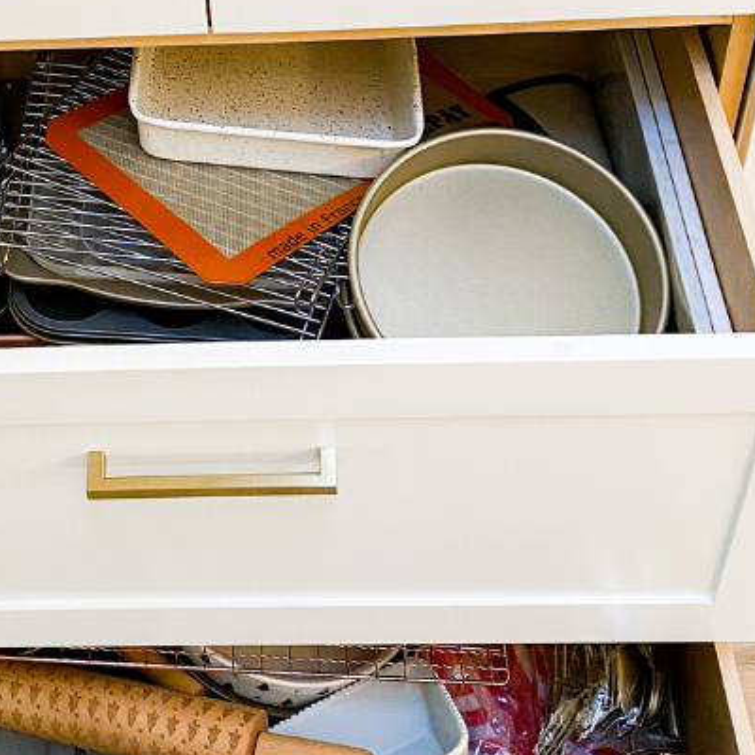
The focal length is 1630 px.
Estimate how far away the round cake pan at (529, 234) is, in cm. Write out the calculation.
Edge pixels: (348, 256), (665, 256)
Physical size ≈ 22.2 cm
Apparent size = 665 − 348 = 317 px
Distance = focal length × physical size / apparent size = 1630 × 22.2 / 317 = 114.2 cm
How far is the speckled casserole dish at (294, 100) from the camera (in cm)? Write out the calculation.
Edge pixels: (131, 113), (422, 108)
Physical size ≈ 21.2 cm
Apparent size = √((422 − 131)² + (113 − 108)²) = 291 px
Distance = focal length × physical size / apparent size = 1630 × 21.2 / 291 = 118.7 cm
